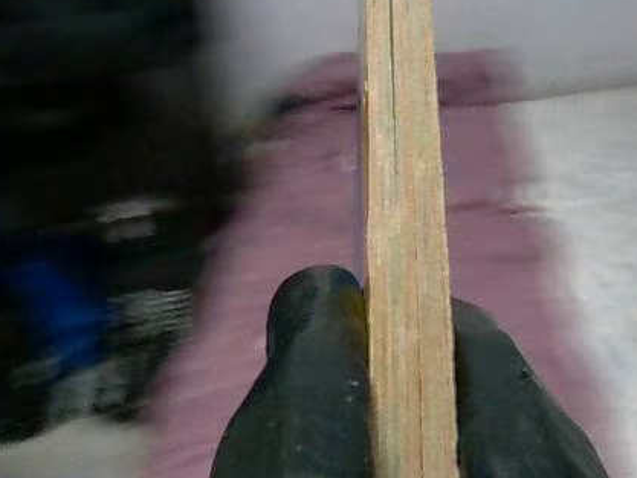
**Question:** Of the two, the spot at pixel (582, 202) and the spot at pixel (362, 390), which is closest to the camera?
**Answer:** the spot at pixel (362, 390)

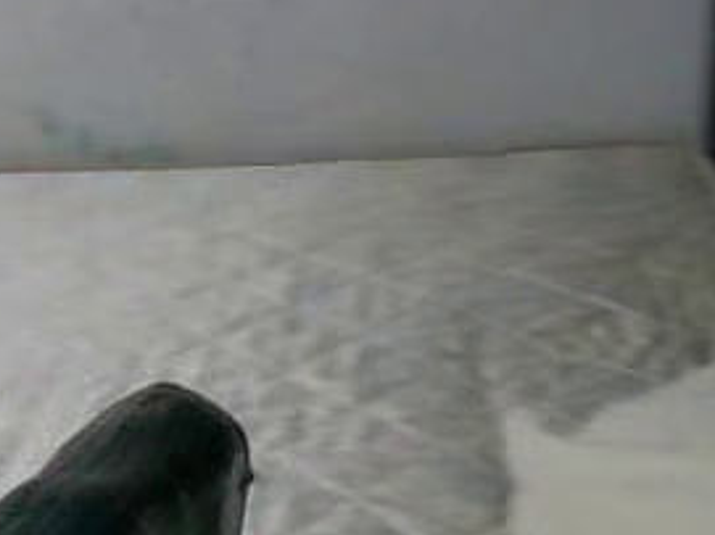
**Question:** Of the two, the spot at pixel (576, 283) and the spot at pixel (576, 507), which is closest to the camera?
**Answer:** the spot at pixel (576, 507)

